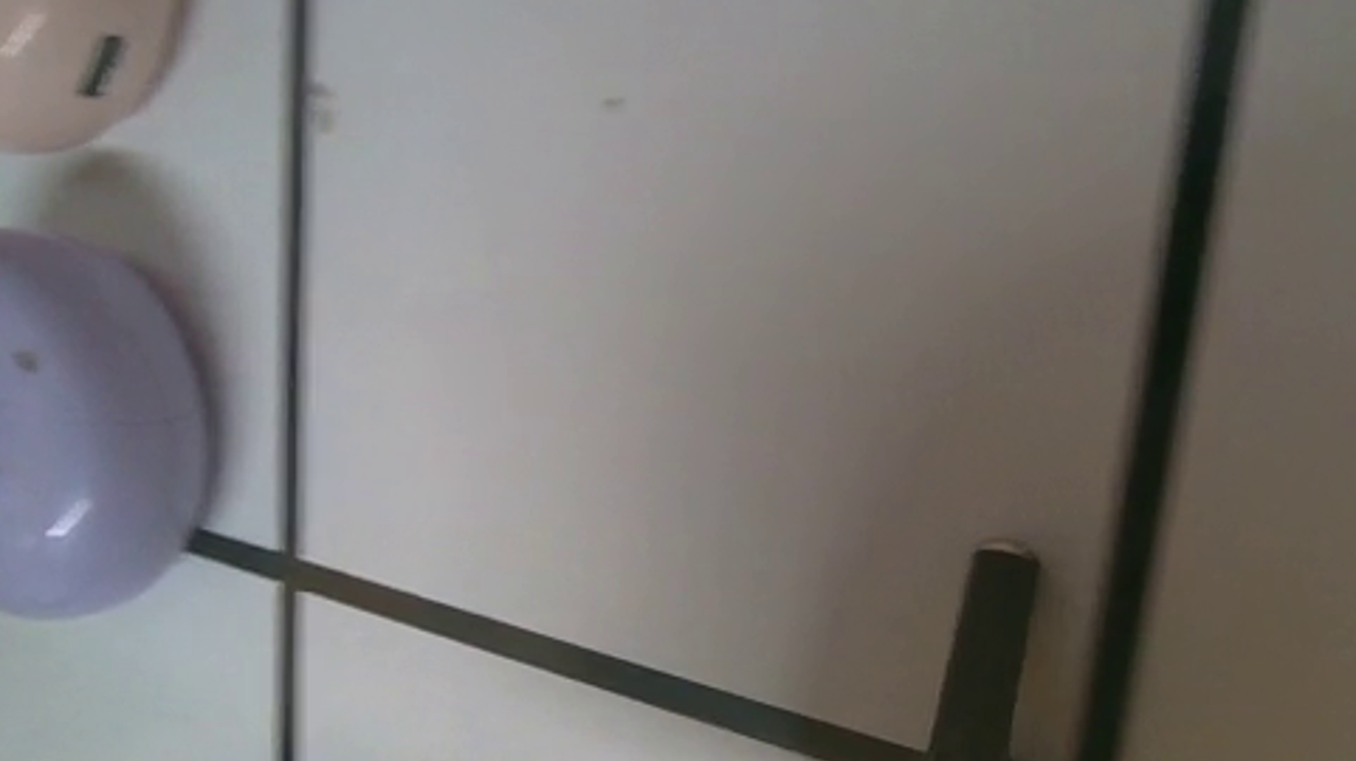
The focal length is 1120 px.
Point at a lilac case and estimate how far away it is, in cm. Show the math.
Location: (40, 393)
Endpoints: (43, 238), (43, 615)
Size in the image = 615 - 238 = 377 px
Physical size ~ 4.6 cm
Depth = focal length * physical size / size in the image = 1120 * 4.6 / 377 = 13.7 cm
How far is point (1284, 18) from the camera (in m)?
0.081
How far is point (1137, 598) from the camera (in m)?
0.091
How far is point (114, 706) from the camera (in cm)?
16.1
